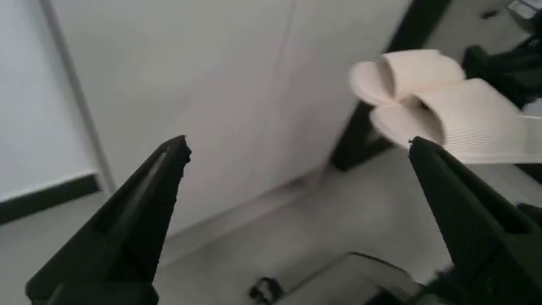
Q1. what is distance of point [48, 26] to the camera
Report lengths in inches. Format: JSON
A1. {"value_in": 9.9}

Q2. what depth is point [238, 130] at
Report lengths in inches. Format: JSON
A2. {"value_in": 20.9}

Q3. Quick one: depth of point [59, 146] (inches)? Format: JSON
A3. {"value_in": 25.8}

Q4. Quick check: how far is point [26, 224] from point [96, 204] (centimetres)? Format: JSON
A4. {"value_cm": 15.4}

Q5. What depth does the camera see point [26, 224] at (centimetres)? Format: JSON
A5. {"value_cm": 72.2}

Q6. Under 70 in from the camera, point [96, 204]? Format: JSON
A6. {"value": true}

